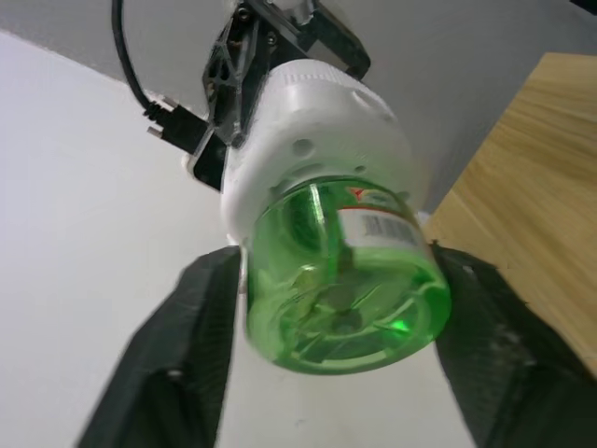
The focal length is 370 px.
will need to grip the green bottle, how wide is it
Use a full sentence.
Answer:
The width across the green bottle works out to 4.3 cm.
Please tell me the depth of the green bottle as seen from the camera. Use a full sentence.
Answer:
Measured from the camera, the green bottle is 8.0 cm away.
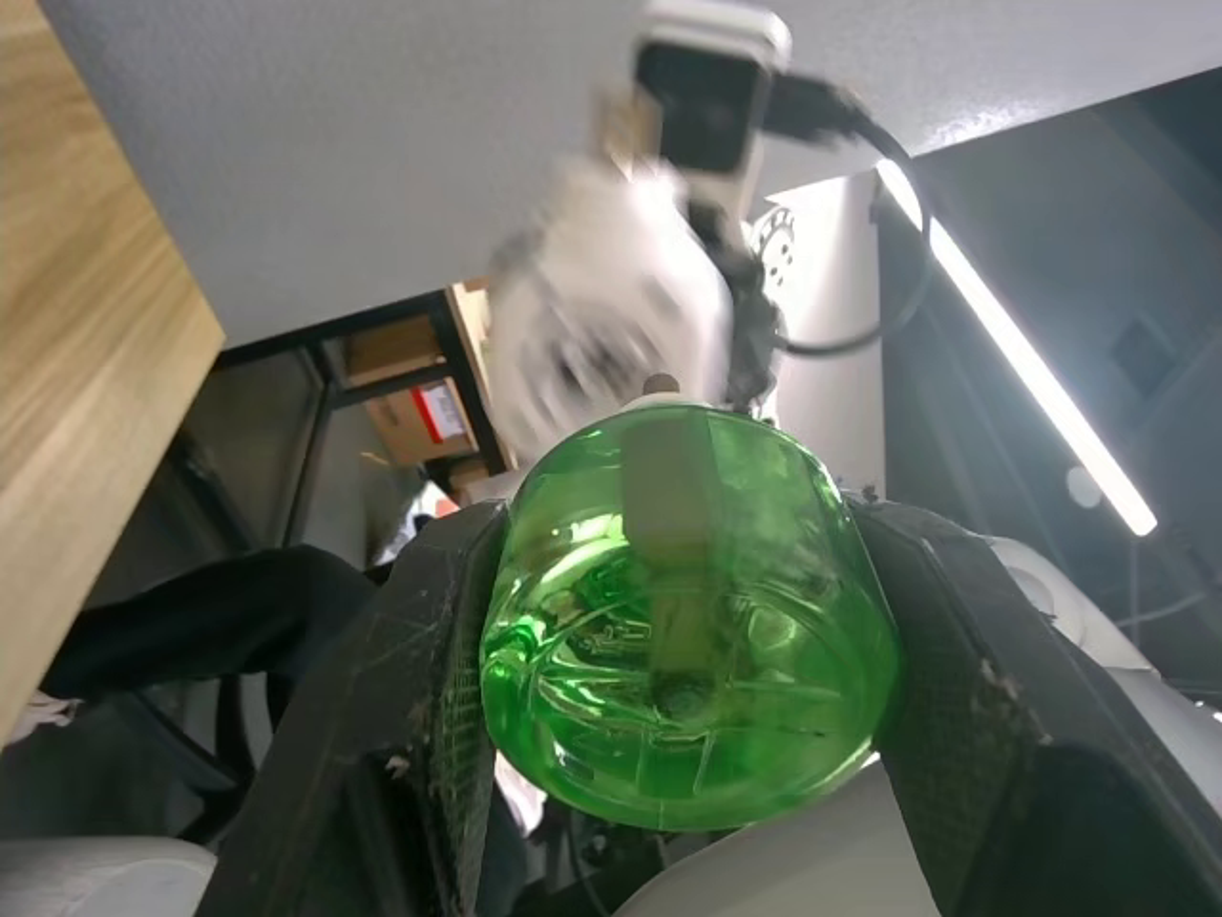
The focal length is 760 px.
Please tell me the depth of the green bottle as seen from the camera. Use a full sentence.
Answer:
Measured from the camera, the green bottle is 7.7 cm away.
